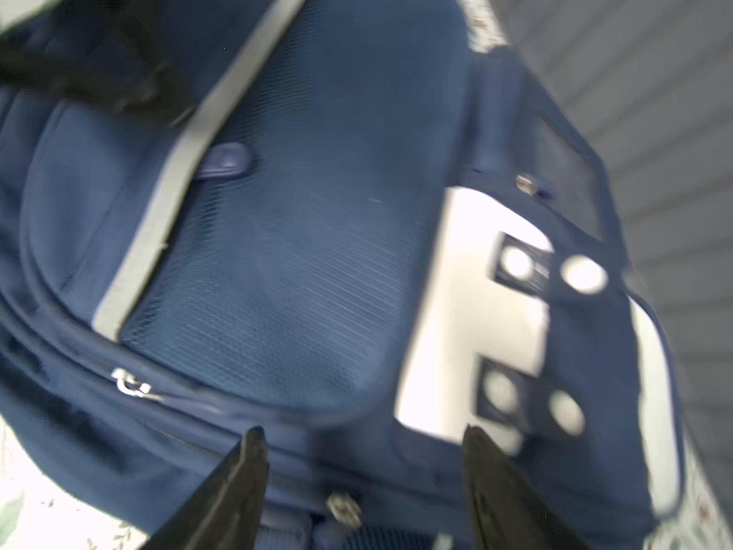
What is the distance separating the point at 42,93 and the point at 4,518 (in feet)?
0.692

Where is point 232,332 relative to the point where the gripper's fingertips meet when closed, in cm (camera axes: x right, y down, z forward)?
(-5.0, -2.8, 2.2)

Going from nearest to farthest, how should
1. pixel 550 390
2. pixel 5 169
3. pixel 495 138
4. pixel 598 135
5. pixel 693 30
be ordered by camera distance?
pixel 5 169 → pixel 550 390 → pixel 495 138 → pixel 693 30 → pixel 598 135

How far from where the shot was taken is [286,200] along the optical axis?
131 millimetres

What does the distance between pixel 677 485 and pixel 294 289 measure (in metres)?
0.238

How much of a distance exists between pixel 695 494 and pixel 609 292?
337 mm

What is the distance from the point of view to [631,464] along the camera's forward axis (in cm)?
16.5

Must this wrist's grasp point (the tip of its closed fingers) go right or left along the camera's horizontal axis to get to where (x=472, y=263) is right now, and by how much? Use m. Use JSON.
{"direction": "right", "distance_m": 0.053}

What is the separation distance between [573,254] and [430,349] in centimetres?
10.0

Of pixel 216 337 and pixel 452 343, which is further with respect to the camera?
pixel 452 343

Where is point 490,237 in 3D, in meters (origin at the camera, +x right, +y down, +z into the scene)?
(0.064, -0.018, 0.159)

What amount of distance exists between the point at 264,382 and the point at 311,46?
15.2cm

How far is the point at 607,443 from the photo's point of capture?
0.160 meters

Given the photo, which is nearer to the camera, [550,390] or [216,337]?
[216,337]

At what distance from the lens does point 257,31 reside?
0.147 meters

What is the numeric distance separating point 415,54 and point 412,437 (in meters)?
0.186

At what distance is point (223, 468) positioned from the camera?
73 mm

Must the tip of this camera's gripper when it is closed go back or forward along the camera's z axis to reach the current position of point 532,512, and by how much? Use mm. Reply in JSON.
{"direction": "back", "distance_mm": 31}

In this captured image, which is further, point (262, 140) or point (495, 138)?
point (495, 138)

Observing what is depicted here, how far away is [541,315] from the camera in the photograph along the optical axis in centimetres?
16.0

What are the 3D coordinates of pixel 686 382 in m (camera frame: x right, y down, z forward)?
(0.393, 0.122, 0.380)

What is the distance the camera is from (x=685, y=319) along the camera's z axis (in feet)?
1.198

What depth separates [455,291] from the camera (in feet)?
0.492

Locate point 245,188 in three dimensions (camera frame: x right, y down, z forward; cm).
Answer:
(-5.0, -3.4, 12.8)

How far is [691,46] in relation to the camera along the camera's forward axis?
0.307 metres

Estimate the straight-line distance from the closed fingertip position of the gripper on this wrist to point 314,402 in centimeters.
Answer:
3.4

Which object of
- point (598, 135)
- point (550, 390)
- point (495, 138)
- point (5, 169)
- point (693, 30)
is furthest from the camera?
point (598, 135)
